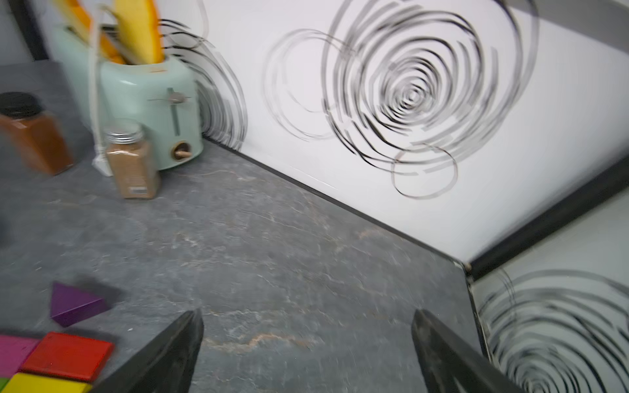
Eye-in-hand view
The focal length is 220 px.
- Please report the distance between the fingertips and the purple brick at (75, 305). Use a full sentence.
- Measured from the fingertips, the purple brick at (75, 305) is 295 mm away.
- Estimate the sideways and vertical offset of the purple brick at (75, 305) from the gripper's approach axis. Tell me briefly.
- Shift 252 mm to the left and 117 mm down.
